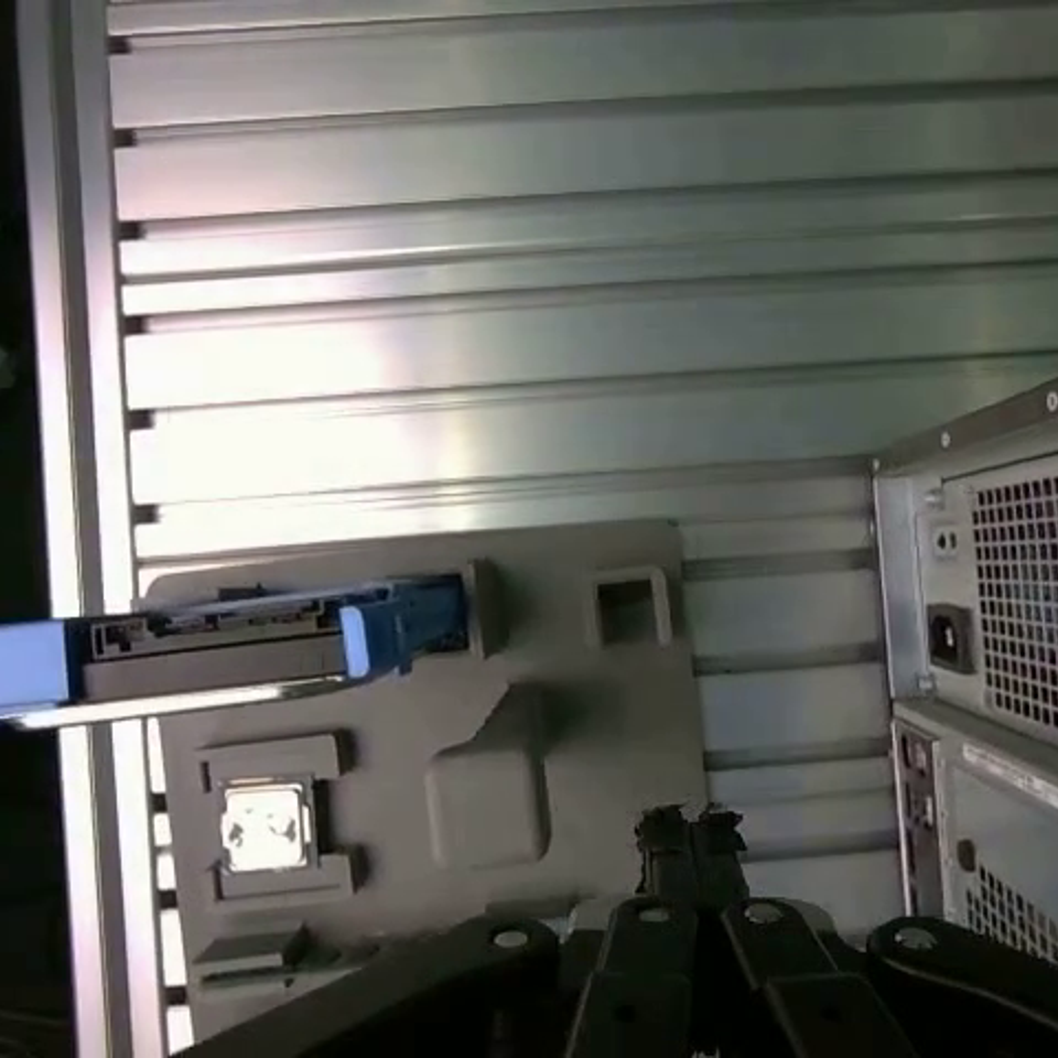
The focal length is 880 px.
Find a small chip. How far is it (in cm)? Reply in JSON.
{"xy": [265, 823], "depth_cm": 33.5}
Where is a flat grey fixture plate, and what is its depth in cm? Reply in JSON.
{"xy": [563, 730], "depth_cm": 35.4}
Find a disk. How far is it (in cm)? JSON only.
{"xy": [232, 640], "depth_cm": 20.6}
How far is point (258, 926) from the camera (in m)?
0.34
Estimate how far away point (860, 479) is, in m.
0.36
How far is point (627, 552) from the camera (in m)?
0.36
